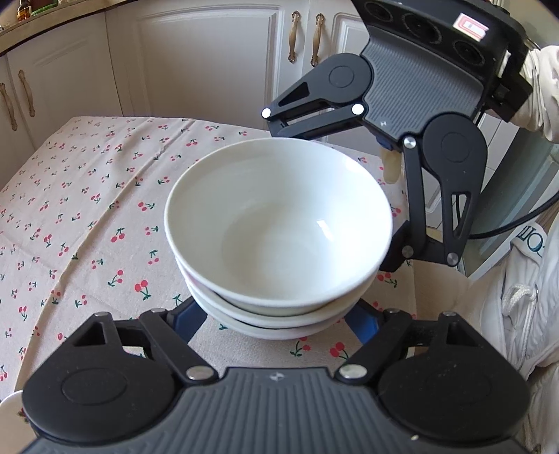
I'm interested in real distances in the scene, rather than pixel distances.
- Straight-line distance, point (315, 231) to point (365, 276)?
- 6.8 cm
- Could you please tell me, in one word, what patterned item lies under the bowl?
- Tablecloth
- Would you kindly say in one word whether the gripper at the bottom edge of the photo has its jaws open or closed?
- Open
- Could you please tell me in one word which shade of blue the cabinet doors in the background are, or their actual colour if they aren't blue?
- White
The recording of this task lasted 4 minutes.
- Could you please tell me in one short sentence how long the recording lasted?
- The recording lasted 4 minutes.
